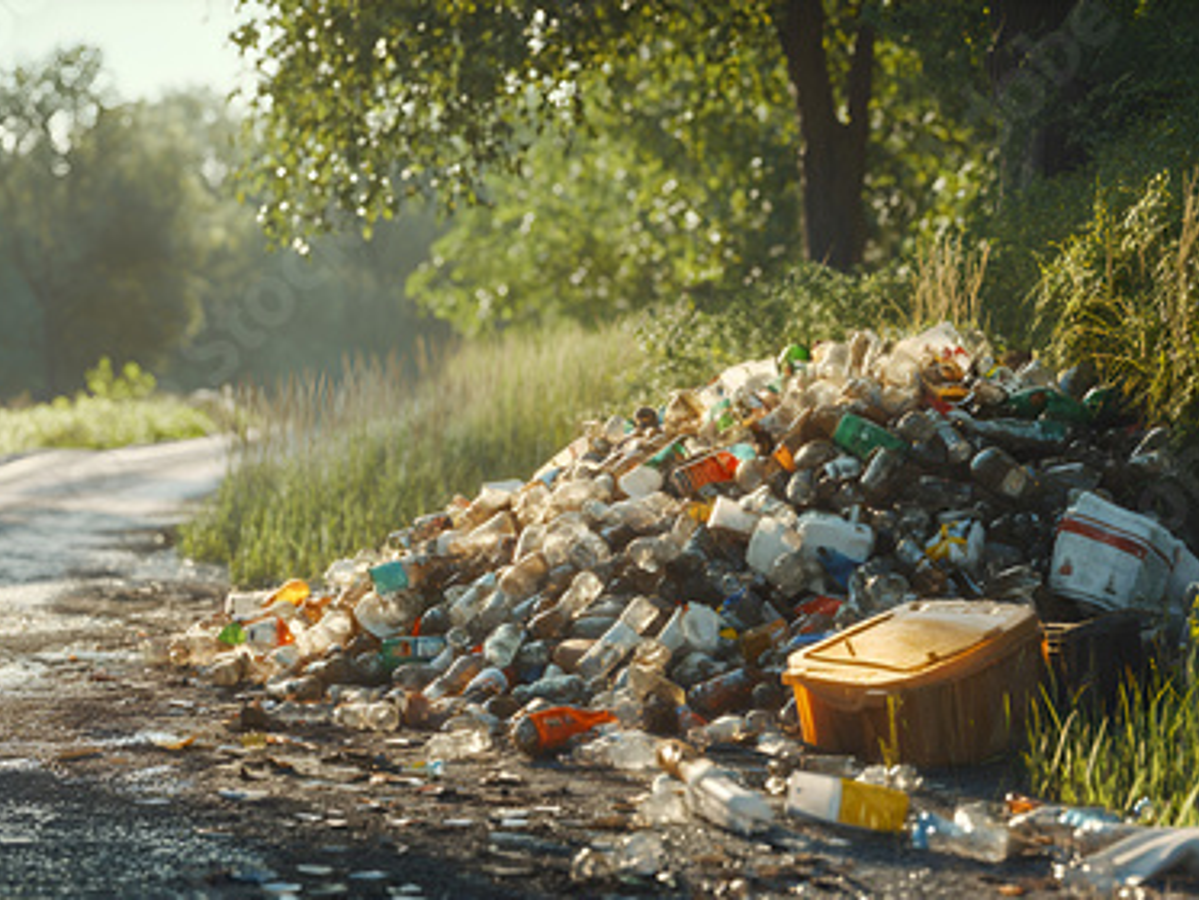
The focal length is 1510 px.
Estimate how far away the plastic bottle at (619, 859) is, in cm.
411.7
